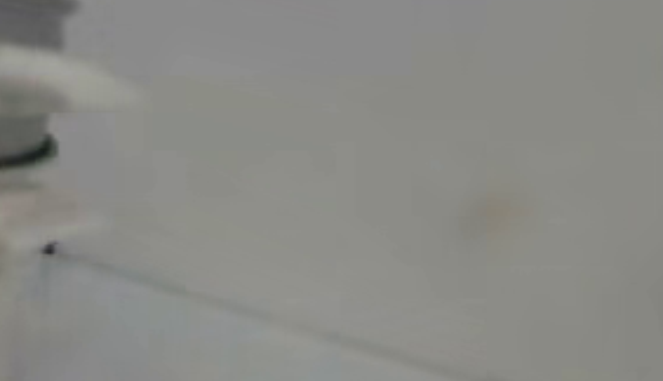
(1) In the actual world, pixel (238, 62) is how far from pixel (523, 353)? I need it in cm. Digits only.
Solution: 34.8
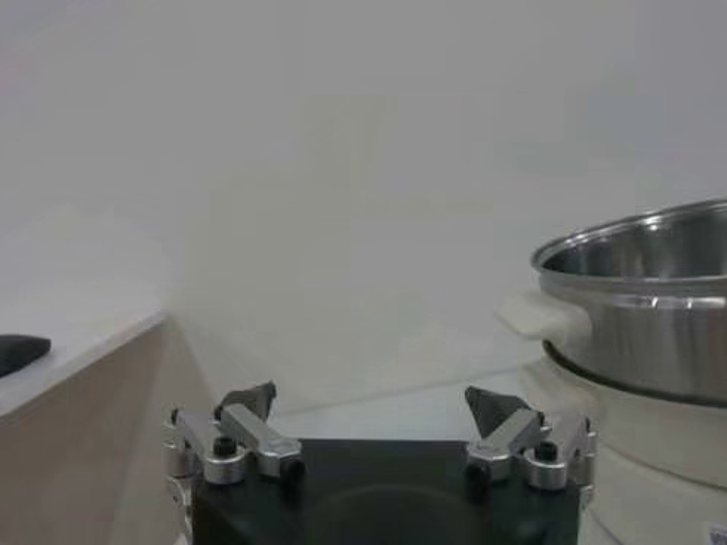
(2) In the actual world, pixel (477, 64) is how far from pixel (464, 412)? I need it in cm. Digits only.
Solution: 46.3
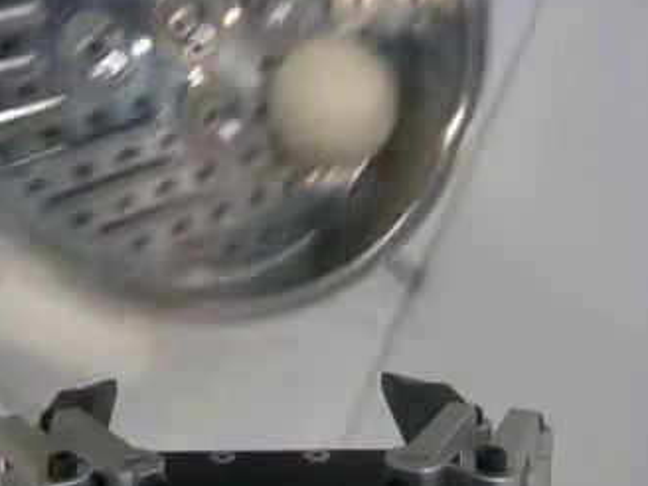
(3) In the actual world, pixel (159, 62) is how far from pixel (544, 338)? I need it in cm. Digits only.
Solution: 51.6
